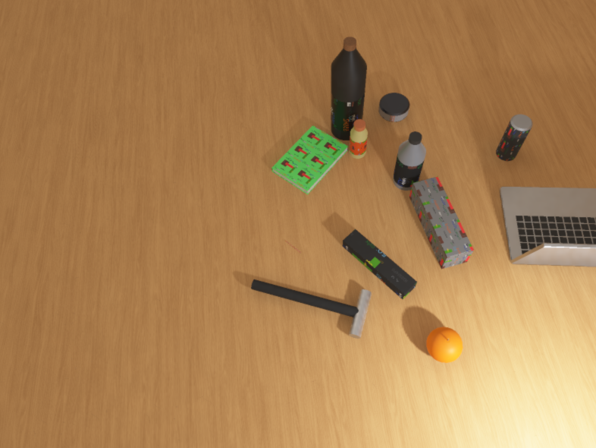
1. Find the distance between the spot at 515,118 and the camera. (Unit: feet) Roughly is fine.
4 feet, roughly.
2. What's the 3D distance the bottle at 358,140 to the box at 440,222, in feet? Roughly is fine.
I get 1 foot.
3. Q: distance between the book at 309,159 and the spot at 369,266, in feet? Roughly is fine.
Around 1 foot, point to point.
